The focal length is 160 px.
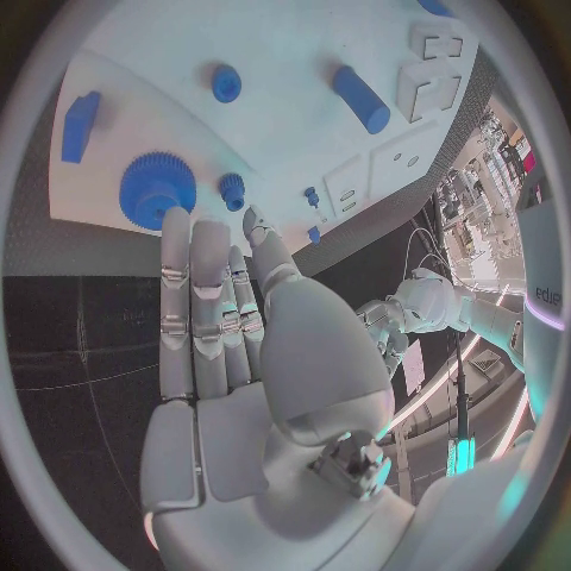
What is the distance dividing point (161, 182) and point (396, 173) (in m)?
0.299

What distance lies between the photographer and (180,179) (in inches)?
3.51

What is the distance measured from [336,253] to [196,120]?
1.768ft

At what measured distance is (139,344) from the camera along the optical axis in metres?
0.479

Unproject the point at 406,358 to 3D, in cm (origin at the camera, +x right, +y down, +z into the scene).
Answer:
(91.6, 43.3, 90.8)

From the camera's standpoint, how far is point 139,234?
0.123 metres

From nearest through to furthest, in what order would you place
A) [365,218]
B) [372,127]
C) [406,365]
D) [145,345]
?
[372,127] → [365,218] → [145,345] → [406,365]

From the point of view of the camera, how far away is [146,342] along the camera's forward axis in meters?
0.506

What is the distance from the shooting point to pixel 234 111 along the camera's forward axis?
69 millimetres

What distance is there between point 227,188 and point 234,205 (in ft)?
0.044

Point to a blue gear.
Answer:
(157, 189)

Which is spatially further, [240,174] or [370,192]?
[370,192]

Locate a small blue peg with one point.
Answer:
(232, 189)

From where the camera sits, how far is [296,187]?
17.2cm

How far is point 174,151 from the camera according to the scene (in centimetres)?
8.1

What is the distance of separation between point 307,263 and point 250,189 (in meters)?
0.374

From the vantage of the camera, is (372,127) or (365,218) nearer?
(372,127)

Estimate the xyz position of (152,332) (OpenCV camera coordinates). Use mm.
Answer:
(-536, 161, 535)

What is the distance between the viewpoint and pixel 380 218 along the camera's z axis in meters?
0.378
